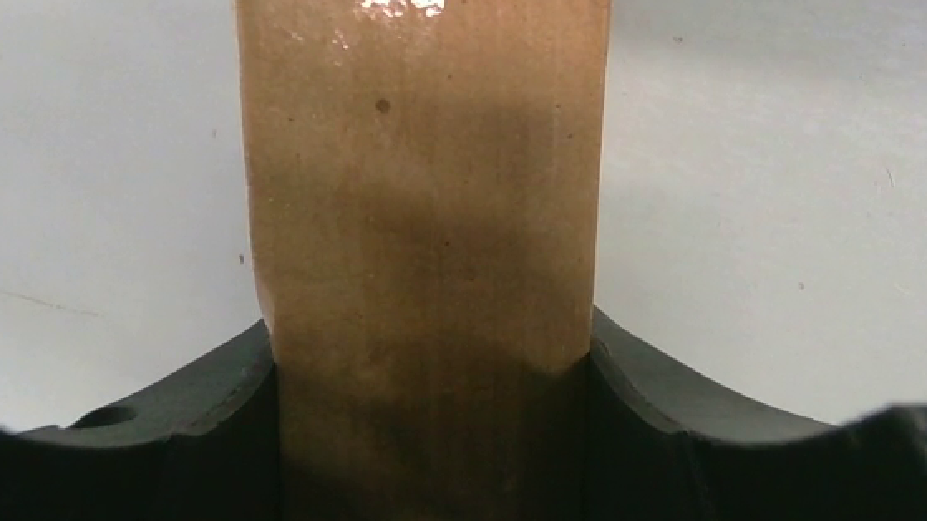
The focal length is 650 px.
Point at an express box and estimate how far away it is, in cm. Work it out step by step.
Location: (425, 87)
Edge pixels: (249, 218), (596, 221)
Span in the image = √((596 - 249)² + (221 - 218)²) = 347 px
Physical span ≈ 5.1 cm
Distance = focal length · physical span / span in the image = 650 · 5.1 / 347 = 9.6 cm
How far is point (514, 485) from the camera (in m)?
0.103
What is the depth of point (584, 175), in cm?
9.5
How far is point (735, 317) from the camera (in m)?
0.172
